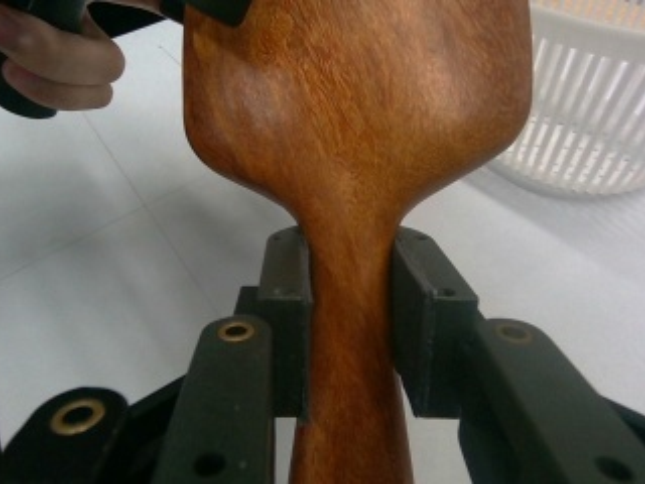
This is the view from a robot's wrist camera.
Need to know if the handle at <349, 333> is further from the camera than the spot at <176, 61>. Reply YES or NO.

NO.

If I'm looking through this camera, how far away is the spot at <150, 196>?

About 28.1 cm.

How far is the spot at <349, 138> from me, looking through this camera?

About 8.5 cm.

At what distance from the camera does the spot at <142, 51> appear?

About 40.6 cm.

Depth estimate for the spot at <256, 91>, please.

About 8.7 cm.

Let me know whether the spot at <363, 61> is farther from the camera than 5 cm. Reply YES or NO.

YES.

